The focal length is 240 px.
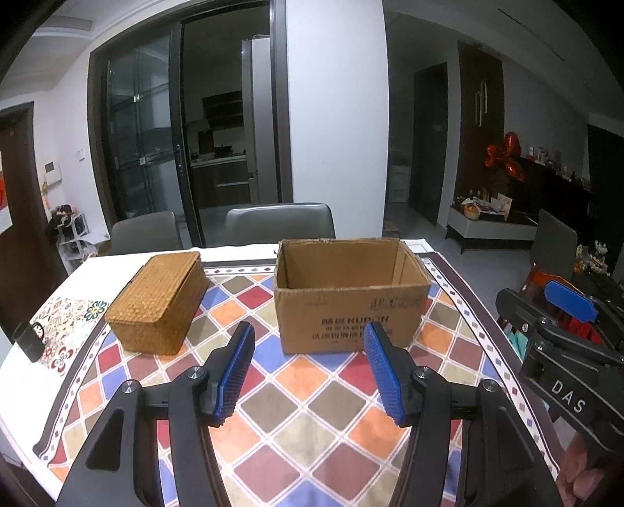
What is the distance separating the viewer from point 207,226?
276.5cm

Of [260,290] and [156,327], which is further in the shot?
[260,290]

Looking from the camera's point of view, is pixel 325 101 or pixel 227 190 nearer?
pixel 325 101

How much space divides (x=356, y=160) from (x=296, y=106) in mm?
483

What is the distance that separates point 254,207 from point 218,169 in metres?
2.815

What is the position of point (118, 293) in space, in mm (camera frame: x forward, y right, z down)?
(552, -576, 87)

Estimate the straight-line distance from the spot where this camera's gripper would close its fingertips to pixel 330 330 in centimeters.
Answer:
24.2

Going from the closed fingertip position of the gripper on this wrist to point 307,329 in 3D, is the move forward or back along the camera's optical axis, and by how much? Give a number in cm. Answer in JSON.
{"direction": "forward", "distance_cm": 22.9}

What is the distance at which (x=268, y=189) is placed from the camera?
1.574 metres

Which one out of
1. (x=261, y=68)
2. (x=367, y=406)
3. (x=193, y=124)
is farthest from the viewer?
(x=193, y=124)

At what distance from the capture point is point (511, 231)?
1.950 meters

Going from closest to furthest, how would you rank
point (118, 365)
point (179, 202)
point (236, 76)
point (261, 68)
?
point (118, 365) < point (261, 68) < point (179, 202) < point (236, 76)

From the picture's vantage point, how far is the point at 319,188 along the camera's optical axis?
1.420m

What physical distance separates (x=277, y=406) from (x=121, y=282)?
647mm

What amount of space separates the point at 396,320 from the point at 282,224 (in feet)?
1.760

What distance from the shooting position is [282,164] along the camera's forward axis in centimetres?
133.1

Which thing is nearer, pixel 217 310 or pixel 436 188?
pixel 217 310

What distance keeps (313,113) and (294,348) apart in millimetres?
1275

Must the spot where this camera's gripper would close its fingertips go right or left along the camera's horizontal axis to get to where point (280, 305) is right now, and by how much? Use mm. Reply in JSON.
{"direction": "left", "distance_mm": 39}

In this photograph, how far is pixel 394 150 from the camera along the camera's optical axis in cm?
319.1

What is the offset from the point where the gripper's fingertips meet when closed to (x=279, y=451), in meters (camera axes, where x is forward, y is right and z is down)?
(0.122, -0.040, 0.217)

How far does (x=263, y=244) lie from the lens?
77.4cm

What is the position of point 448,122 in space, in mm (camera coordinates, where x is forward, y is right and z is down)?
(2007, 1559, -1598)

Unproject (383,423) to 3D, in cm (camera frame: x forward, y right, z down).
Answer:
(28.1, 10.8, 22.9)

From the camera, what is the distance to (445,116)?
2051mm

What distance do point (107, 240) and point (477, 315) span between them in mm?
2336

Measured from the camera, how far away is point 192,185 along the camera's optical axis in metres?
1.508
